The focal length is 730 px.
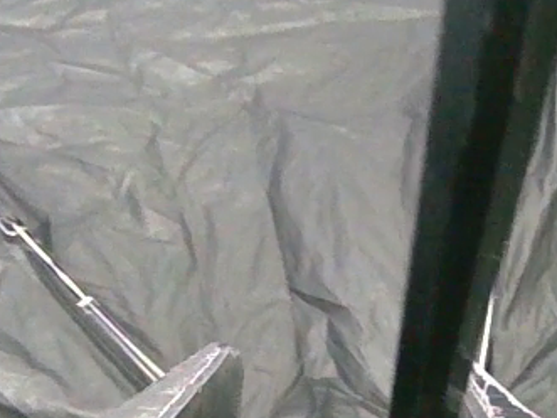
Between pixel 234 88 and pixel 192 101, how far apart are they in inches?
0.83

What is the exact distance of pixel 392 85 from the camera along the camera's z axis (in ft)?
1.145

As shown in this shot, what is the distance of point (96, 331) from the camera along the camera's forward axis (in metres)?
0.281

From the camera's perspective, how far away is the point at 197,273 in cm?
30.1

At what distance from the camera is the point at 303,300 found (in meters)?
0.291

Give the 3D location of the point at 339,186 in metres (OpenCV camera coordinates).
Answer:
(0.027, -0.009, 0.321)

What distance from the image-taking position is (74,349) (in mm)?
275

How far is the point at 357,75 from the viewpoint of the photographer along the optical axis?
0.356 m

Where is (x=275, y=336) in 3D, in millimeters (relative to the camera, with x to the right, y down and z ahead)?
(-1, 50, 283)

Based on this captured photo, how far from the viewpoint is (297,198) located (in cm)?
32.0

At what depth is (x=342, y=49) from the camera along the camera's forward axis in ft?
1.204

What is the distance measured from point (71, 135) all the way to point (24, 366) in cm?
11.4

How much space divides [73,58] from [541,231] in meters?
0.233

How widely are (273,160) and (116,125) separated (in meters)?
0.073

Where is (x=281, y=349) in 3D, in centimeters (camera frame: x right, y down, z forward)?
(0.2, 5.4, 28.0)

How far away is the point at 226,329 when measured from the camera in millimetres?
287

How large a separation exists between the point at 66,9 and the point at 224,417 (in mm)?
302

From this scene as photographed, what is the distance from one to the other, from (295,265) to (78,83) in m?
0.141
